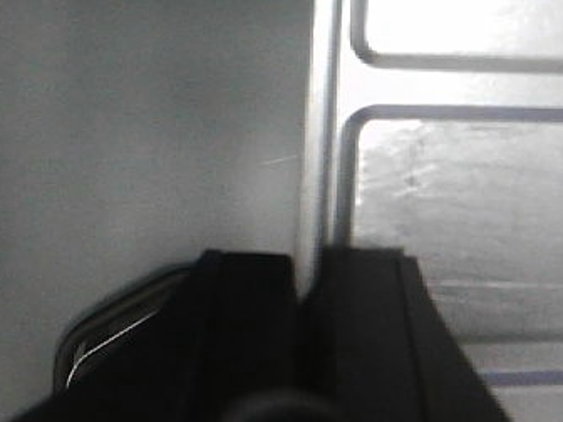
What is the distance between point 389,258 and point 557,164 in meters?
0.036

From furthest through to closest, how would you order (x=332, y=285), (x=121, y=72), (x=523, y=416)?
(x=121, y=72), (x=523, y=416), (x=332, y=285)

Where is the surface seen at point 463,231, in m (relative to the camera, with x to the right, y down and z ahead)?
(0.029, 0.003, 0.132)

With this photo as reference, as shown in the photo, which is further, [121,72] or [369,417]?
[121,72]

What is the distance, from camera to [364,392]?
0.084 metres

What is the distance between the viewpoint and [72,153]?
93.3cm

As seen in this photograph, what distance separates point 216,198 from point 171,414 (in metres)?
0.896

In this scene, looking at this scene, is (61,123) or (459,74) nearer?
(459,74)

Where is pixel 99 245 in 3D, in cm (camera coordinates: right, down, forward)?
(-20.7, 3.8, 95.5)

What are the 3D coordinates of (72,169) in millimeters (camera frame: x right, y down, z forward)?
(-235, -47, 935)

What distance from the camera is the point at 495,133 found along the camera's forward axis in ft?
0.419

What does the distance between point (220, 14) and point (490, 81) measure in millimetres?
840

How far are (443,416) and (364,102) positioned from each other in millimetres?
56

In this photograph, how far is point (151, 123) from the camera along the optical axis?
0.936 metres

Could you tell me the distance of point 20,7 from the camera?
0.906 metres

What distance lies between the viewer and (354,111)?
12.3 centimetres

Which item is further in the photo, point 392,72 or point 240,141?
point 240,141

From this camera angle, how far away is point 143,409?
76 millimetres

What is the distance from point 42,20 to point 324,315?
0.881m

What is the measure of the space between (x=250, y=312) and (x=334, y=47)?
0.139 ft

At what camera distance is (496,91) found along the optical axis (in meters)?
0.126

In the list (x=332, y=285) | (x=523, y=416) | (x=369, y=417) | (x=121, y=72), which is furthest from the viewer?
(x=121, y=72)

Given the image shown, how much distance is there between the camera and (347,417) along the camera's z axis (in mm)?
80
